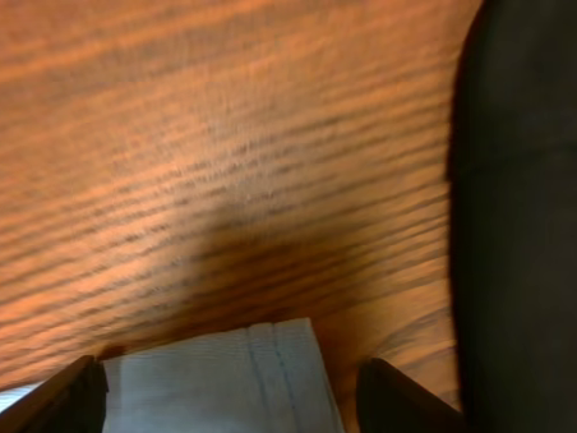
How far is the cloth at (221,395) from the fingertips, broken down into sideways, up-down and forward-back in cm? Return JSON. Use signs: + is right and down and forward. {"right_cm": -0.2, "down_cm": 1.2, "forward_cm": 0.7}
